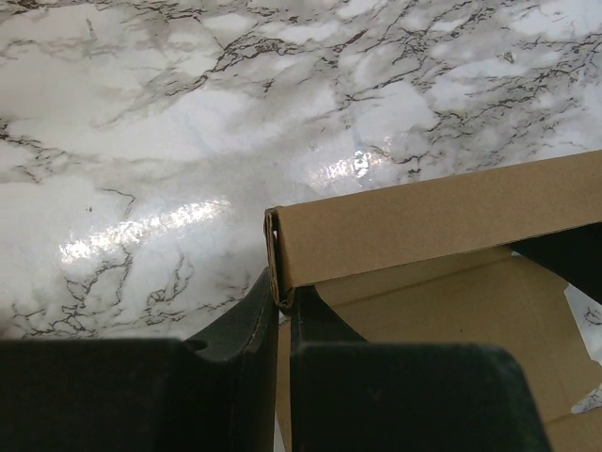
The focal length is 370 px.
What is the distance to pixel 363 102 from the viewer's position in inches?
7.33

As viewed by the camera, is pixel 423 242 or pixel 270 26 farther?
pixel 270 26

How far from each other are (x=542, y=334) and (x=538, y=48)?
6.09 inches

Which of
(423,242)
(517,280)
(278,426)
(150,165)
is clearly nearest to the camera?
(278,426)

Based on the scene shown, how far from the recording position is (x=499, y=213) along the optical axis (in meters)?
0.101

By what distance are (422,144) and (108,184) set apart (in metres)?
0.155

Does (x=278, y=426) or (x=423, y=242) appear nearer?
(x=278, y=426)

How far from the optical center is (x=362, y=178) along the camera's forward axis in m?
0.186

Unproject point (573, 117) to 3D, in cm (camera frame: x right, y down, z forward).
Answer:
(15.1, -6.3, 20.3)

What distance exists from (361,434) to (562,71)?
0.807ft

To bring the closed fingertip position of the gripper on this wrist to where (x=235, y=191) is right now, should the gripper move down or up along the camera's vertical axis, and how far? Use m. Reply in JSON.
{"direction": "up", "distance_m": 0.037}

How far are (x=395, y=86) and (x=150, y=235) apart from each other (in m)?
0.142

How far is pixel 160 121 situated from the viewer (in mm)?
172

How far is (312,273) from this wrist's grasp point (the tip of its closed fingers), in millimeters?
55

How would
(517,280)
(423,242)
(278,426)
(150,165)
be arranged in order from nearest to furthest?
(278,426) < (423,242) < (150,165) < (517,280)

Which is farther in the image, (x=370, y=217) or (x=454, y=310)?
(x=454, y=310)

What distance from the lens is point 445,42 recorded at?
19.3 centimetres

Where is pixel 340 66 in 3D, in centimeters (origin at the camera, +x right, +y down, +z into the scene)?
(1.8, -8.3, 18.5)

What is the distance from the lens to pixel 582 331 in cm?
20.2

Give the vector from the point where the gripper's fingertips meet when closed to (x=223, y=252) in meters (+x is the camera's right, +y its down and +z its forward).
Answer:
(-0.032, -0.008, 0.027)

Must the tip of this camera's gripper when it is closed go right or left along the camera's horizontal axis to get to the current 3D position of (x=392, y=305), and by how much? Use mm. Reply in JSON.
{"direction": "right", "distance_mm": 50}

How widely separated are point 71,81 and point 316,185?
12.3 centimetres

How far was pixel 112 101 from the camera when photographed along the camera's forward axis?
0.556 feet

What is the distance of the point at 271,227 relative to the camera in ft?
0.340

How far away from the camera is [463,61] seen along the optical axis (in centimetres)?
19.4

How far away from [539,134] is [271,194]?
0.151m

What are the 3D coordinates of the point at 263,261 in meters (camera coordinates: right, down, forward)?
(-0.019, 0.015, 0.178)
